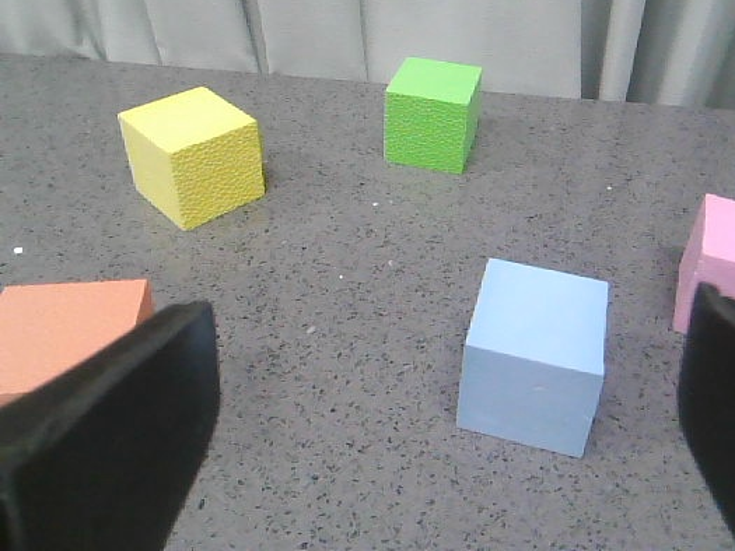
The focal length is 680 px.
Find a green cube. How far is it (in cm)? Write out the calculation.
Position in the image: (430, 95)
Opposite edges: (421, 167), (439, 62)
Apparent span = √((439 − 421)² + (167 − 62)²) = 107 px
Real span ≈ 8.1 cm
Distance = focal length × real span ÷ apparent span = 680 × 8.1 ÷ 107 = 51.5 cm
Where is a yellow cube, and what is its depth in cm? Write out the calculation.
Position in the image: (191, 144)
Opposite edges: (133, 178), (259, 136)
Apparent span = √((259 − 133)² + (178 − 136)²) = 133 px
Real span ≈ 8.9 cm
Distance = focal length × real span ÷ apparent span = 680 × 8.9 ÷ 133 = 45.5 cm
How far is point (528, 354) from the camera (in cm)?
29.9
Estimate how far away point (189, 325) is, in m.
0.089
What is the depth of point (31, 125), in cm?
53.0
